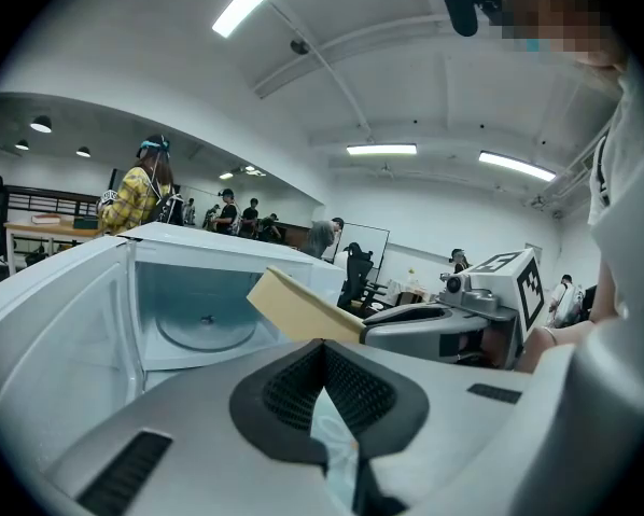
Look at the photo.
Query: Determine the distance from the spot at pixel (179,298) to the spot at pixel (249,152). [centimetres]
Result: approx 301.2 cm
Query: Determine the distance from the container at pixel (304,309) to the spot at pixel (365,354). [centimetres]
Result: approx 7.8 cm
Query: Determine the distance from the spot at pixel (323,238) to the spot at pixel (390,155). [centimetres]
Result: approx 254.3 cm
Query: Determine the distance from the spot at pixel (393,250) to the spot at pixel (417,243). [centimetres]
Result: approx 53.1 cm
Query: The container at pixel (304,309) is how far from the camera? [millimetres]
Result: It's about 146 mm away.
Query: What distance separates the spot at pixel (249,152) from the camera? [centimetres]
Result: The depth is 246.7 cm.
